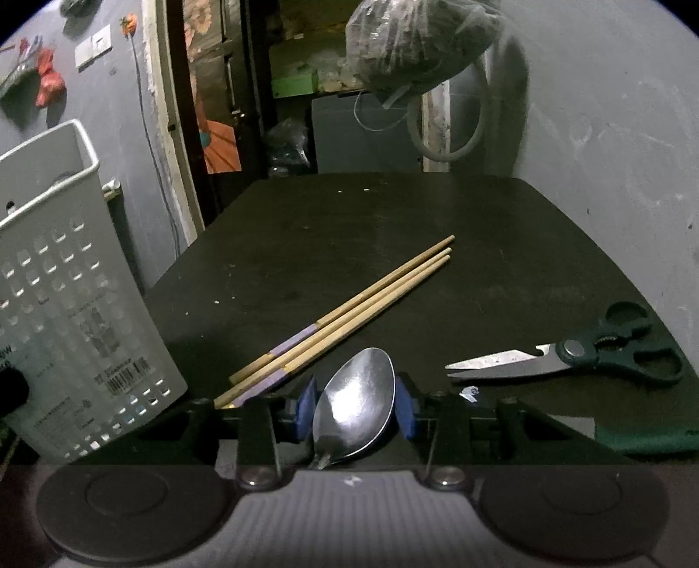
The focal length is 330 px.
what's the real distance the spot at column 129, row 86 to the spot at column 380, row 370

approx. 102.8 cm

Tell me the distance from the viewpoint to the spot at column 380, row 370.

approx. 14.8 cm

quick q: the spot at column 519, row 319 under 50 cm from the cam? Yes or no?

yes

